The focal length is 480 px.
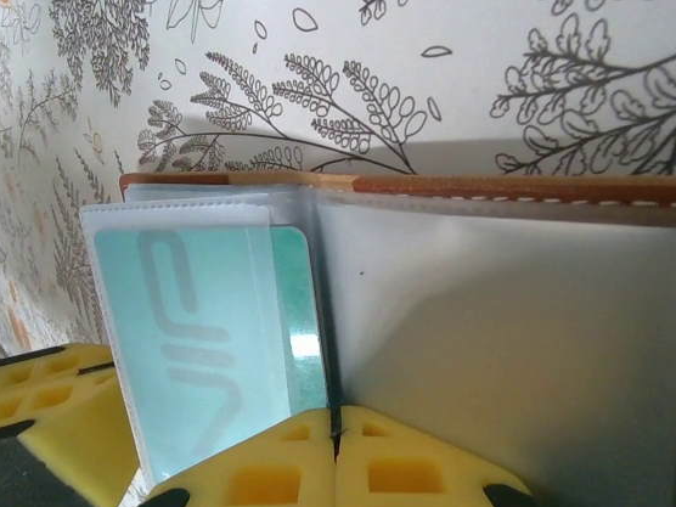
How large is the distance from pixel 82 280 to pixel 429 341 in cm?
20.9

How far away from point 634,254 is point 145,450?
4.69 inches

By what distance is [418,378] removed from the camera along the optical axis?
0.259 ft

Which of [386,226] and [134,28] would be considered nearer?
[386,226]

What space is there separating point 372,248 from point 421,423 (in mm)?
31

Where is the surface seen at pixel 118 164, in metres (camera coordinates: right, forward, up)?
(-0.076, 0.163, 0.031)

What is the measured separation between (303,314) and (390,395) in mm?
21

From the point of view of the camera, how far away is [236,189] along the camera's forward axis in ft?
0.323

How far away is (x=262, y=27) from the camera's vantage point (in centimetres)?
9.4

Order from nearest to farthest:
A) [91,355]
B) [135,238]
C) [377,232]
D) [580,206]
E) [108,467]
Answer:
[580,206], [377,232], [135,238], [108,467], [91,355]

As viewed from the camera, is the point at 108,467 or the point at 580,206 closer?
the point at 580,206

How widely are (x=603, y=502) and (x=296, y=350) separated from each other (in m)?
0.053

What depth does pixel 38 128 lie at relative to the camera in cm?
22.2

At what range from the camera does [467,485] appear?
62 millimetres

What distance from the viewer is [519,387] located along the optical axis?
0.067 meters

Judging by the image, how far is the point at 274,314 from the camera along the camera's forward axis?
0.295 feet

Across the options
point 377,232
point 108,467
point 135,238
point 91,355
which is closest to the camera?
point 377,232

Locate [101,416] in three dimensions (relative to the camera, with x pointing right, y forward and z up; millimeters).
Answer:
(-65, 129, -45)

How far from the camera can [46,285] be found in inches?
11.47

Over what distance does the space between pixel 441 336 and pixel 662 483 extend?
3.2 cm

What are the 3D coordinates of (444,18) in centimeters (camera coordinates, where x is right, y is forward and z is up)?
(1.5, 6.7, 3.3)

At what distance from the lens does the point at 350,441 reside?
7.5 centimetres

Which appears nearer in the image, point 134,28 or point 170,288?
point 170,288
